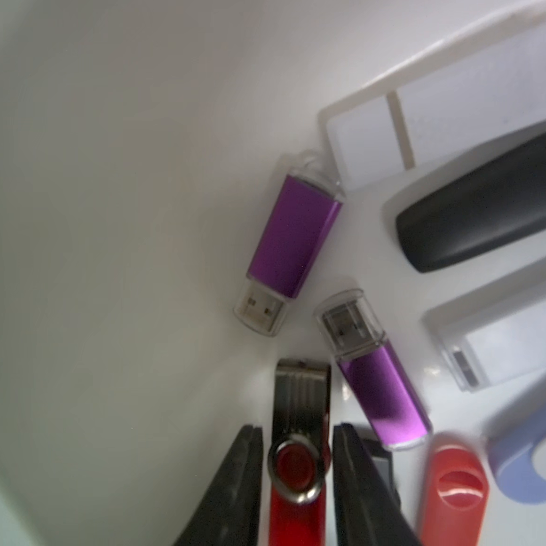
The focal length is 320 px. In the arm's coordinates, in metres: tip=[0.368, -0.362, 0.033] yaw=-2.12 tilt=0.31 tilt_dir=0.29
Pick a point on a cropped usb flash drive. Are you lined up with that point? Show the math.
Cropped usb flash drive: pixel (298, 463)
Where the gripper would land: (300, 439)
Offset right in the picture ≈ 0.001 m
Offset up in the picture ≈ 0.001 m
Picture right, in the arm's axes = (cos(yaw), sin(yaw)) = (cos(-2.12), sin(-2.12)) = (-0.522, -0.853)
Picture up, in the arm's axes = (-sin(yaw), cos(yaw)) = (0.853, -0.522)
Move = offset right × picture right + offset up × picture up = 0.001 × (-0.522, -0.853) + 0.001 × (0.853, -0.522) = (0.000, -0.001) m
Goal = tip + move = (0.368, -0.362) + (0.000, -0.001) = (0.368, -0.363) m
Distance to move = √(0.000² + (-0.001)²) = 0.001 m
Lined up (within 0.02 m)? 0.001 < 0.02, so yes
